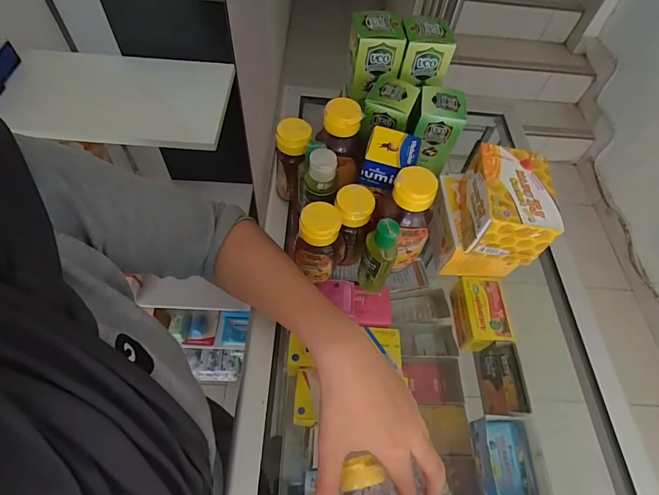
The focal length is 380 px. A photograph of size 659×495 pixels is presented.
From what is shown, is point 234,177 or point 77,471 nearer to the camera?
point 77,471

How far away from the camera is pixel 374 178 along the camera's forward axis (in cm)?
39.9

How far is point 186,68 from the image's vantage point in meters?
0.525

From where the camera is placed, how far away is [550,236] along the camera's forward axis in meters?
0.347

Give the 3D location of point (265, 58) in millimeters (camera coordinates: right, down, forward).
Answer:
(-221, -652, 1298)

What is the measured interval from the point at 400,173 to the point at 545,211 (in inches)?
5.56

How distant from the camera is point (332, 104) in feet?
1.318

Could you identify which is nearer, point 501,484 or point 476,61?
point 501,484

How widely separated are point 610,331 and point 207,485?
1844mm

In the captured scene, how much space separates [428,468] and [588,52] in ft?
7.642

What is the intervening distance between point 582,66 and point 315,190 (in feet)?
6.961

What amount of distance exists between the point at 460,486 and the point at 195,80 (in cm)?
75.3

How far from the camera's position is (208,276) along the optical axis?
412mm

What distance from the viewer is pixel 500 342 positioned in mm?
585

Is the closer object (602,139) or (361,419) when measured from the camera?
(361,419)

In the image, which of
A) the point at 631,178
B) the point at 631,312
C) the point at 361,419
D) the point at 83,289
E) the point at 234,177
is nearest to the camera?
the point at 83,289

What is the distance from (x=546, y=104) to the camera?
199.8cm

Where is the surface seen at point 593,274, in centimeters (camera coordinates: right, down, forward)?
(121.1, 12.5, 172.5)

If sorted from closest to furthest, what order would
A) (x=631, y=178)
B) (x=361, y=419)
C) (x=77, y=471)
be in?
(x=77, y=471) < (x=361, y=419) < (x=631, y=178)

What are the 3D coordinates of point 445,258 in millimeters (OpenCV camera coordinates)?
(132, 12, 429)

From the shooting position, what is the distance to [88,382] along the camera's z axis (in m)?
0.209

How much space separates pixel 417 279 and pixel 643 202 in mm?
1424

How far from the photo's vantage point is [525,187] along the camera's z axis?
371mm
